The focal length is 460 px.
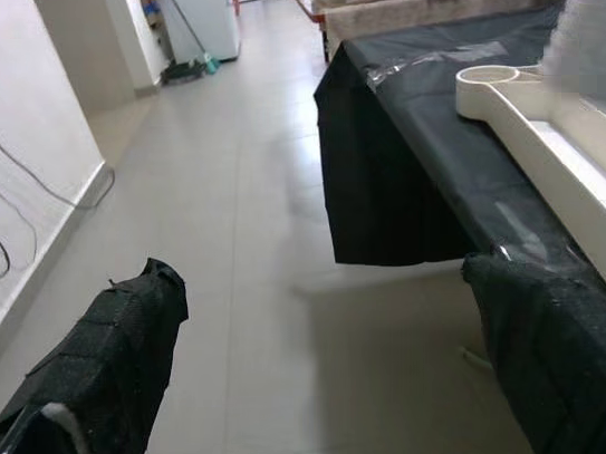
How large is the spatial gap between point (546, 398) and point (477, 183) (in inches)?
12.46

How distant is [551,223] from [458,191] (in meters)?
0.073

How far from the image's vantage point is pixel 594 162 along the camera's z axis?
355 mm

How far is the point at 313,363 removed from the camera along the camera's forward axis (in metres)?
1.090

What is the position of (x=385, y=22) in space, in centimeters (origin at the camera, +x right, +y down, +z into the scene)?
(19.3, -47.8, 107.7)

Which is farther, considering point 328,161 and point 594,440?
point 328,161

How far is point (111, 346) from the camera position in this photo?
0.227 feet

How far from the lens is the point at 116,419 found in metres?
0.069

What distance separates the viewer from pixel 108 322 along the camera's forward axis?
0.243 ft

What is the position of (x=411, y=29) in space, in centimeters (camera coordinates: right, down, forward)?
(19.2, -34.9, 81.5)

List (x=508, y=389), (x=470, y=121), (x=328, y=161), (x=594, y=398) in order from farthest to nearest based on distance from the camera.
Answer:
(x=328, y=161)
(x=470, y=121)
(x=508, y=389)
(x=594, y=398)

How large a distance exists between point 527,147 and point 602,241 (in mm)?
121

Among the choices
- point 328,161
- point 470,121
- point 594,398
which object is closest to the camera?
point 594,398

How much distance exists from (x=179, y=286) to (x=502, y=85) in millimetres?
424

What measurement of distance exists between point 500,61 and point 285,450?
802 millimetres

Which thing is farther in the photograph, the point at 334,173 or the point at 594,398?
the point at 334,173

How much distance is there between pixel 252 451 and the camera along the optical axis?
3.067ft

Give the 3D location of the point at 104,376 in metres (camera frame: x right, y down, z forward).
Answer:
(-0.029, 0.022, 0.066)

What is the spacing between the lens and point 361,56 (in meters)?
0.729

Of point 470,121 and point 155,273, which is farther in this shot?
point 470,121

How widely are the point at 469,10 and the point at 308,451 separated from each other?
41.33 inches

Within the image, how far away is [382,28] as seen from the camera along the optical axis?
1.086 metres

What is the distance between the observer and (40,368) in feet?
0.214
